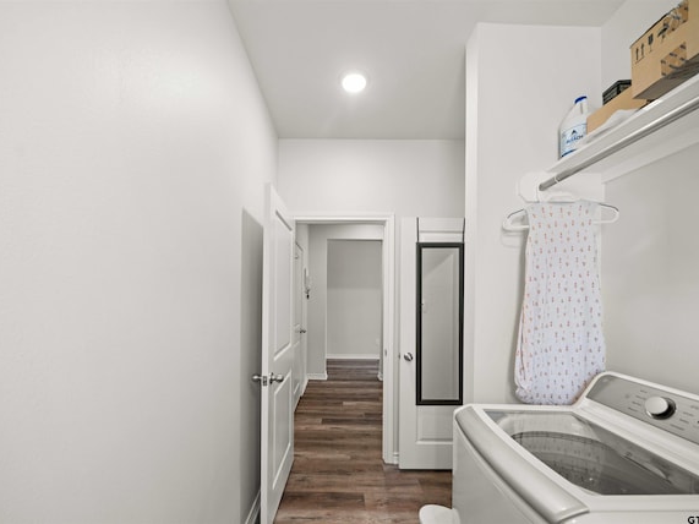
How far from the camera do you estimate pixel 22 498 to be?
0.58 meters

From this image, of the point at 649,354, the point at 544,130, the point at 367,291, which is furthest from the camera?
the point at 367,291

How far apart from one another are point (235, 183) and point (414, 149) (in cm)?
177

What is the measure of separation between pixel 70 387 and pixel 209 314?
0.77 metres

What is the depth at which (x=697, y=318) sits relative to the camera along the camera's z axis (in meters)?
1.21

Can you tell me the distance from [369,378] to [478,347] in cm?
420

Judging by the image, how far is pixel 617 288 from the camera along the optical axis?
1564 mm

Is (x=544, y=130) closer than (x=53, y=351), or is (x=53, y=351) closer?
(x=53, y=351)

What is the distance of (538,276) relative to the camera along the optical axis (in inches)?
60.6

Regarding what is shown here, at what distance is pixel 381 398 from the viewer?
4.65 metres

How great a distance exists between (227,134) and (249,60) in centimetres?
62

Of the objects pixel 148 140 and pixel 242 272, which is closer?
pixel 148 140

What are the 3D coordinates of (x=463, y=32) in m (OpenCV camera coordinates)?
(0.52, -1.05, 1.80)

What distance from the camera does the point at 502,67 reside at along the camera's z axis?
5.69 ft

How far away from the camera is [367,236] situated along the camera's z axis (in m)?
5.92

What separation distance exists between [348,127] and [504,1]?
4.67 feet

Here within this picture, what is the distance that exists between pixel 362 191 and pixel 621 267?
189cm

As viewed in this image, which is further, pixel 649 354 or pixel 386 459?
pixel 386 459

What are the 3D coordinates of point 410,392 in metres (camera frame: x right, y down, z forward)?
(0.46, 0.98, 2.96)

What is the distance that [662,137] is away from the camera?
1.27m

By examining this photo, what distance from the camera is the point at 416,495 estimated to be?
2545 millimetres

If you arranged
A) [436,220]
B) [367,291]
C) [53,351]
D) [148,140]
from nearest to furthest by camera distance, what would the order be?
[53,351] → [148,140] → [436,220] → [367,291]

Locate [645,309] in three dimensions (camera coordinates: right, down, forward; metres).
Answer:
(1.05, 0.17, 1.42)
